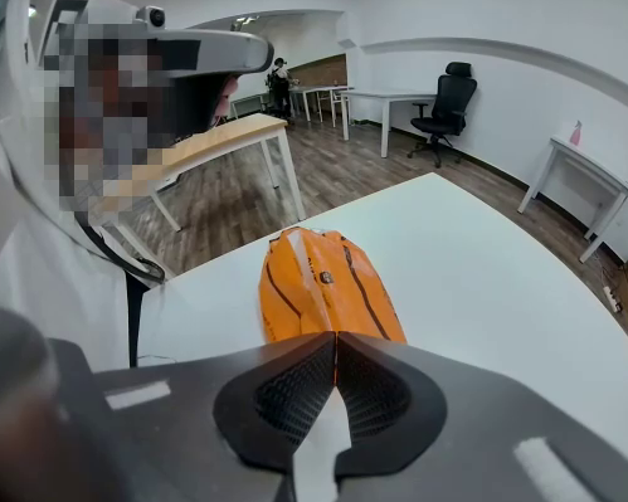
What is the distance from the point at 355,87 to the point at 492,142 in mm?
2469

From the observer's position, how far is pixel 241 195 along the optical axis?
80.07 inches

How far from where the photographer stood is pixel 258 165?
2.49m

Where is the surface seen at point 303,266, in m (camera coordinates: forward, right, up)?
(0.171, -0.009, -0.014)

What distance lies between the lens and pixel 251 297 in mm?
254

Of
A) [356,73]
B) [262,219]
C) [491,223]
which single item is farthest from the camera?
[356,73]

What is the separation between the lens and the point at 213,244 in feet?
5.22

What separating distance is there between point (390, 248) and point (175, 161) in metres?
1.22

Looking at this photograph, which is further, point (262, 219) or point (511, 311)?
point (262, 219)

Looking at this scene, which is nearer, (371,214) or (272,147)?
(371,214)

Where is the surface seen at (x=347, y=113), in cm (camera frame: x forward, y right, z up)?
(305.8, 57.1, 260.7)

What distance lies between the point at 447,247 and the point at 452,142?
244.4 cm

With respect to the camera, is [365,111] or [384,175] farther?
[365,111]

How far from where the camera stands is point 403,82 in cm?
182.5

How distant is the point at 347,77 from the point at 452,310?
3965 millimetres

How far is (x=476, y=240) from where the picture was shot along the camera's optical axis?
0.755 feet

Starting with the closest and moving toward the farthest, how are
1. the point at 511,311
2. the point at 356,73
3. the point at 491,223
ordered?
the point at 511,311, the point at 491,223, the point at 356,73

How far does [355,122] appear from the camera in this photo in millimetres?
3013

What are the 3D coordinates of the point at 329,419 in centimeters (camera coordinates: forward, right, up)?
(14.4, 0.9, -15.9)

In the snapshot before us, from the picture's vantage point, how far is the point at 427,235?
0.844 feet

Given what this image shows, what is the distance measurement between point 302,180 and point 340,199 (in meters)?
0.59

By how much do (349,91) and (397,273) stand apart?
2644mm

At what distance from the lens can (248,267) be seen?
0.953ft
